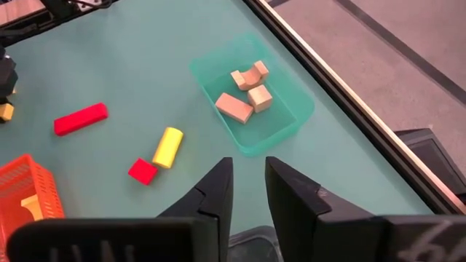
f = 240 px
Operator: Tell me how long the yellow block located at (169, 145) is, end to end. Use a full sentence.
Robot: Physically, the yellow block located at (169, 145) is about 6.3 centimeters in length.
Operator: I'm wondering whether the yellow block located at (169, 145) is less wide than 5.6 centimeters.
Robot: Yep
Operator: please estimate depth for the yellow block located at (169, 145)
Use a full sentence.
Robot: The yellow block located at (169, 145) sits 37.2 centimeters from the camera.
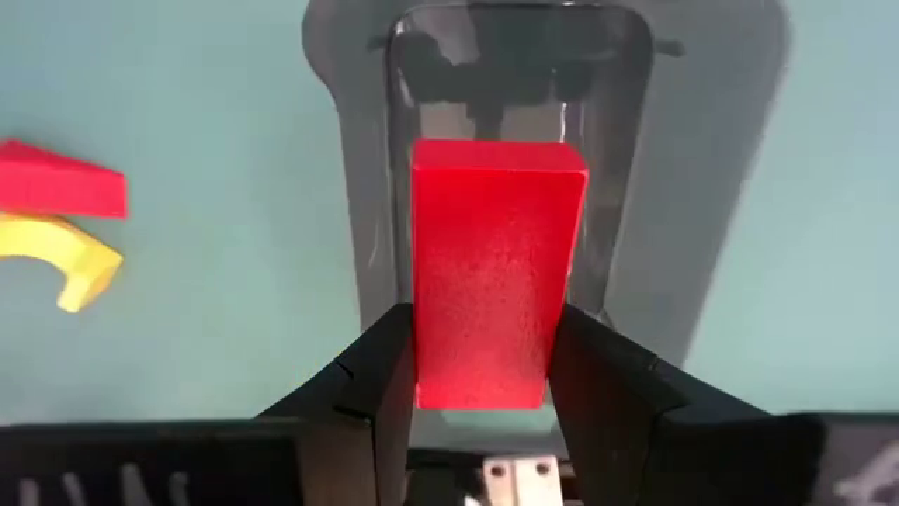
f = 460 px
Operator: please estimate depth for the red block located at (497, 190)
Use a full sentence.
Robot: The red block located at (497, 190) sits 8.1 centimeters from the camera.
